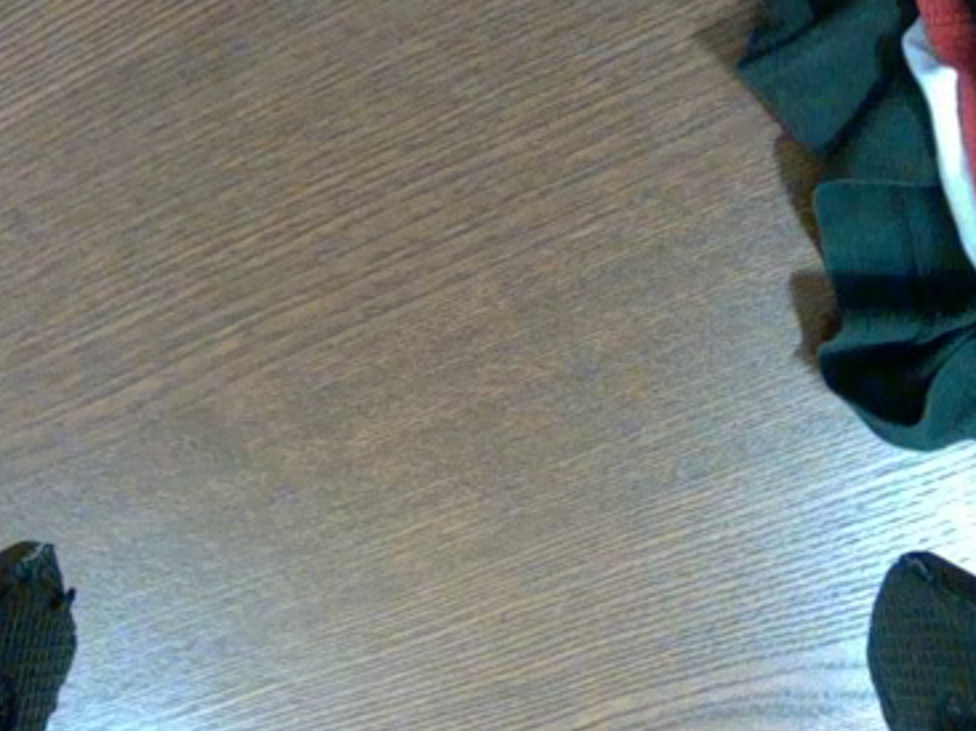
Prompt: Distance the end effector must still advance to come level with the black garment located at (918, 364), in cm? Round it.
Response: roughly 14 centimeters

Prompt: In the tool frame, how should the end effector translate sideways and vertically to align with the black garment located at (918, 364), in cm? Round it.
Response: right by 12 centimeters, then down by 5 centimeters

